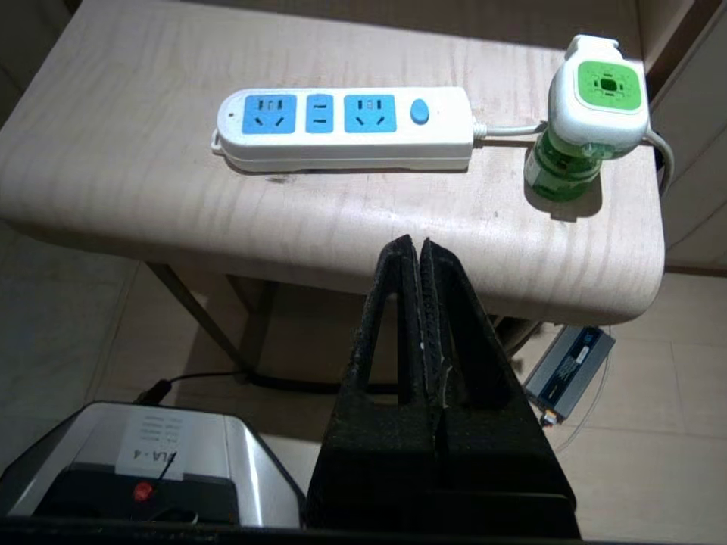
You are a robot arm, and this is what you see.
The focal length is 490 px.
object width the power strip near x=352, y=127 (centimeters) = 5.7
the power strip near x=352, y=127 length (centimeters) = 17.3
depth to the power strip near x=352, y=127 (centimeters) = 32.6
